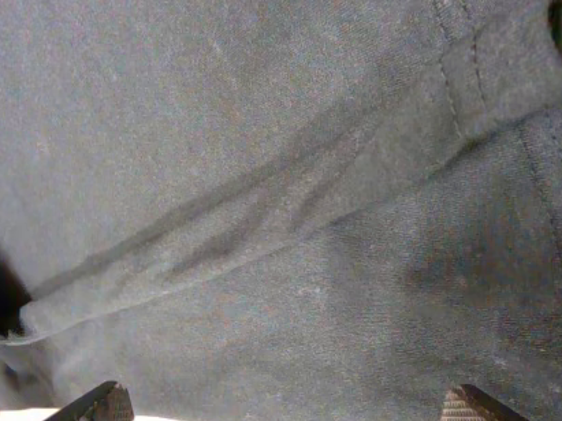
How far should the end effector advance along its axis to be level with the black fabric at 291,205? A rough figure will do. Answer: 3 inches
Which one, up or down in the camera frame, makes the tool point straight at the black fabric at 291,205? Answer: up
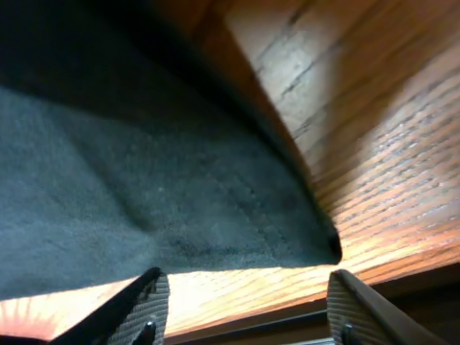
Which one, up or down in the camera frame, makes the tool point straight at the black fabric at 114,178? Answer: up
